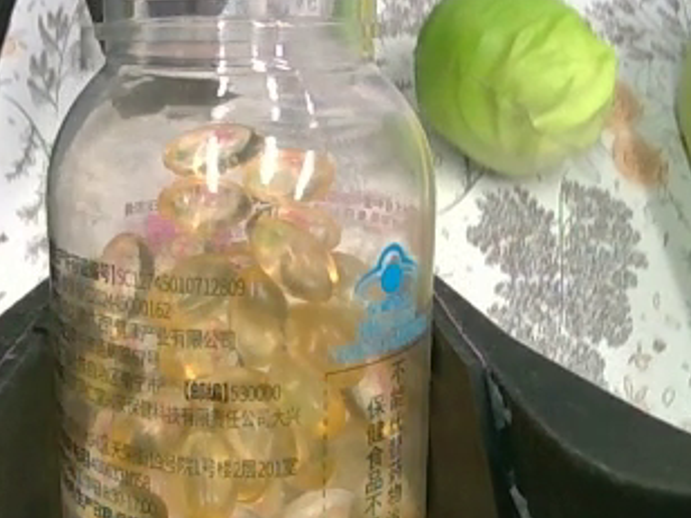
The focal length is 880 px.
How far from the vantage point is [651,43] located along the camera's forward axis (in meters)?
0.530

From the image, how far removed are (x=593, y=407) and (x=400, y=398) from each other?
2.4cm

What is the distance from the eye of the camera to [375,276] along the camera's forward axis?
0.103 m

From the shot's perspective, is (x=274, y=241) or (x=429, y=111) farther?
(x=429, y=111)

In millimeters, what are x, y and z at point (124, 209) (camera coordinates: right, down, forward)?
(-25, -6, 98)

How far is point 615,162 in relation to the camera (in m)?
0.483

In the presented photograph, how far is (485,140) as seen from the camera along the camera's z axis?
418 millimetres

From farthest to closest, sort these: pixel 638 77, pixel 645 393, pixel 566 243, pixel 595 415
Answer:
pixel 638 77 > pixel 566 243 > pixel 645 393 > pixel 595 415

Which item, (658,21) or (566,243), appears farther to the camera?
(658,21)

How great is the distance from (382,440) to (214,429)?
0.068 ft

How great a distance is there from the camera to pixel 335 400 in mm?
102

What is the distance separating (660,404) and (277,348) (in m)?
0.359

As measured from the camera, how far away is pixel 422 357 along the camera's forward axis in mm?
114

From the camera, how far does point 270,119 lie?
0.320 feet

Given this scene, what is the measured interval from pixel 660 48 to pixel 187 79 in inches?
19.22

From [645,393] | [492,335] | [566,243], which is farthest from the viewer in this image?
[566,243]

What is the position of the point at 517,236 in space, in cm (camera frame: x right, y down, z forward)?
(8.4, -1.2, 45.0)

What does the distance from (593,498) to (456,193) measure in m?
0.395

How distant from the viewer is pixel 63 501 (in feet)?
0.373

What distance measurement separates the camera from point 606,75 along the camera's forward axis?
0.406 meters

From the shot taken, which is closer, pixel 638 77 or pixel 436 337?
pixel 436 337

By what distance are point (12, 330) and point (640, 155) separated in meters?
0.432

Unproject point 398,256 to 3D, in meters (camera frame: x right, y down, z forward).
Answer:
(0.006, 0.000, 0.105)
